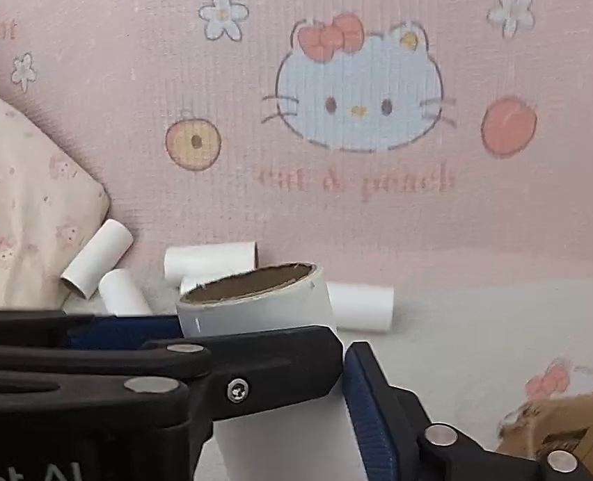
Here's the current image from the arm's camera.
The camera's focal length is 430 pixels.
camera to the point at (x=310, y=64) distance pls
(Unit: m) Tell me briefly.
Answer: The distance between the lens and the point at (x=310, y=64) is 0.430 m.
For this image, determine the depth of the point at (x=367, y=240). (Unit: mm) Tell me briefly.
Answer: In camera coordinates, the point at (x=367, y=240) has a depth of 486 mm.
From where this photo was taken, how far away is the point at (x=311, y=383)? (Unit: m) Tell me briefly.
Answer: In this image, the depth of the point at (x=311, y=383) is roughly 0.106 m.
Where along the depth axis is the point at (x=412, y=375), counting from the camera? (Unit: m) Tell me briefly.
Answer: The point at (x=412, y=375) lies at roughly 0.369 m from the camera.
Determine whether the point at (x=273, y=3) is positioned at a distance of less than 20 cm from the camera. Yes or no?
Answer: No.
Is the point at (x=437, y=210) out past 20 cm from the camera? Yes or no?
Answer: Yes.
